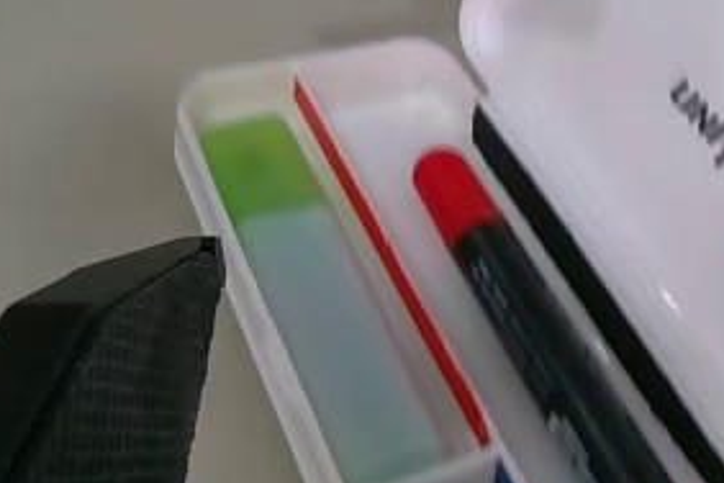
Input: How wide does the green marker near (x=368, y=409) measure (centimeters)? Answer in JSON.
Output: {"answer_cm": 2.3}
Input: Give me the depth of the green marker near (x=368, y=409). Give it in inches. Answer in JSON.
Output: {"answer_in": 9.1}
